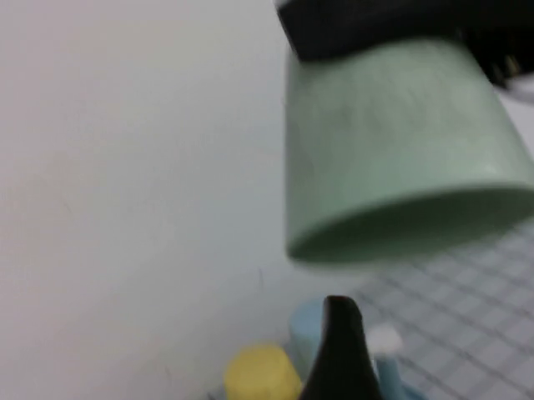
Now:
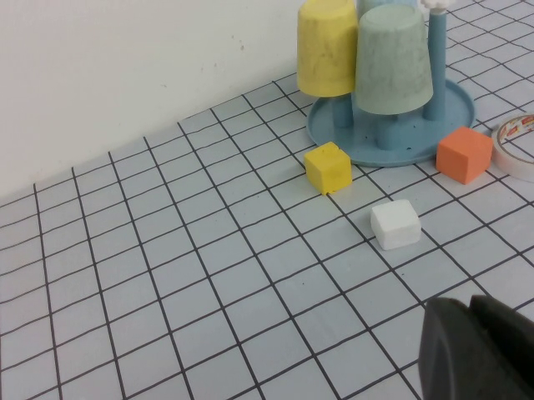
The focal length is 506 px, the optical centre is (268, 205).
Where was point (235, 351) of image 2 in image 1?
out of view
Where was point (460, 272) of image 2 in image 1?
out of view
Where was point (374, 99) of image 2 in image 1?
out of view
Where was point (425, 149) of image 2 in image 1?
out of view
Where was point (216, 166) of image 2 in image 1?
out of view
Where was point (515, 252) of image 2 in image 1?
out of view
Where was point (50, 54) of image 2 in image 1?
out of view
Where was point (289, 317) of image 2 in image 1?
out of view
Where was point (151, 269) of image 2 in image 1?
out of view
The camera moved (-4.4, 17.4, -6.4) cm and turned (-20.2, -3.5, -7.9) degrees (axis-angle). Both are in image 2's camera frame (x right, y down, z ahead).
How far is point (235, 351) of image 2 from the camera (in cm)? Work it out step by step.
Same point in image 1: out of view, so can't triangulate
Estimated depth ~ 41.0 cm
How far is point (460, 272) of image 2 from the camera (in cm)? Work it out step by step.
Same point in image 1: out of view, so can't triangulate
Estimated depth ~ 42.6 cm
